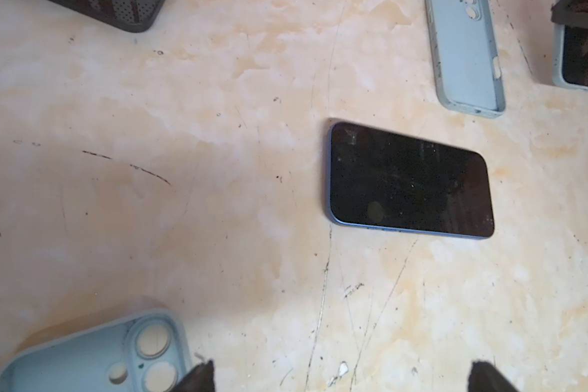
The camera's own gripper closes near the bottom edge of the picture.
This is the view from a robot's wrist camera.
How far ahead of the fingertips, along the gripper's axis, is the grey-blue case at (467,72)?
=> approximately 27.4 cm
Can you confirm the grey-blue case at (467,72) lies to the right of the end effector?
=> yes
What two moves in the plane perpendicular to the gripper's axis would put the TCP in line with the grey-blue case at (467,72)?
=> 12.3 cm right; 3.8 cm up
